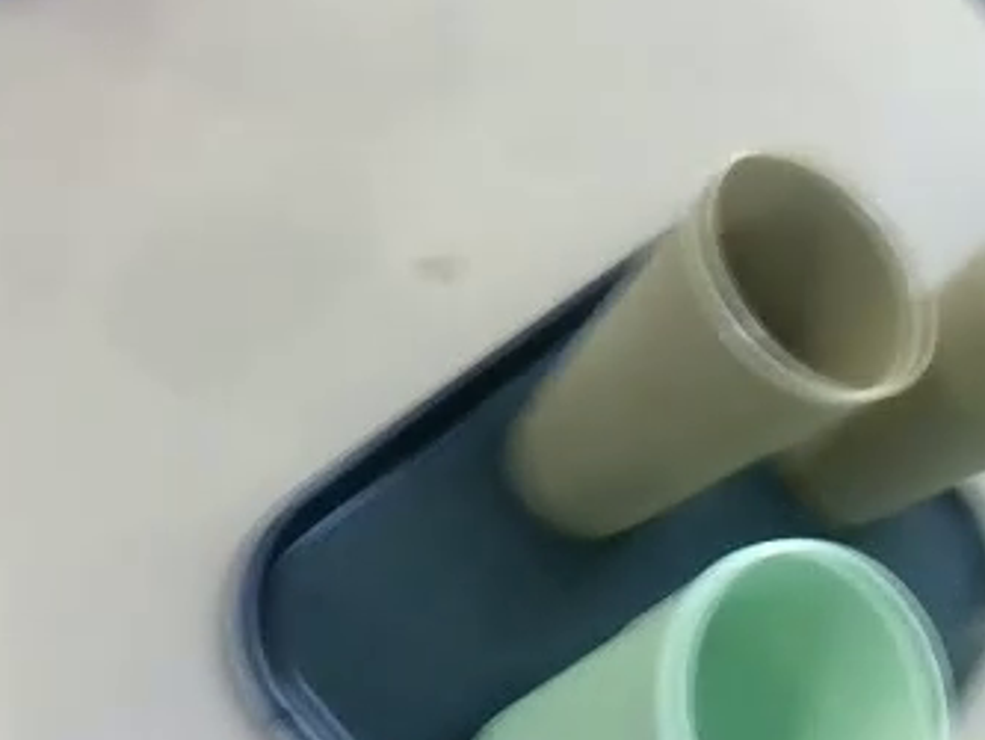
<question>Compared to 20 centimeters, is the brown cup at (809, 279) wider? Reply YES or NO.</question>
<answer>NO</answer>
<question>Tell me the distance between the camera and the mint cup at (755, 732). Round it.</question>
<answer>Around 33 centimeters</answer>
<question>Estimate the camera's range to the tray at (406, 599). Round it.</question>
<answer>Around 39 centimeters</answer>
